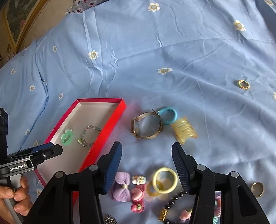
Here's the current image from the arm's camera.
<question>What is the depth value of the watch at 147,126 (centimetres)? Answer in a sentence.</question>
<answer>The estimated depth of the watch at 147,126 from the camera is 23.1 cm.</answer>
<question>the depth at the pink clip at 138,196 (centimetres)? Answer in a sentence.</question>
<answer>Along the camera's viewing axis, the pink clip at 138,196 is 13.4 cm out.</answer>
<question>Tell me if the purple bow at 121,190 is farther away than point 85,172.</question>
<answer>yes</answer>
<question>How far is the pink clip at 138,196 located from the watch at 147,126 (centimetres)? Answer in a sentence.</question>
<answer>The Euclidean distance from the pink clip at 138,196 to the watch at 147,126 measures 13.1 cm.</answer>
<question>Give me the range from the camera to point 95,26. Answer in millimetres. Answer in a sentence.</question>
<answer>Point 95,26 is at a depth of 420 mm.</answer>
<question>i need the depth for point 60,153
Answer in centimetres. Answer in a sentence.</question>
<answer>From the viewpoint of this photo, point 60,153 is 16.5 cm away.</answer>
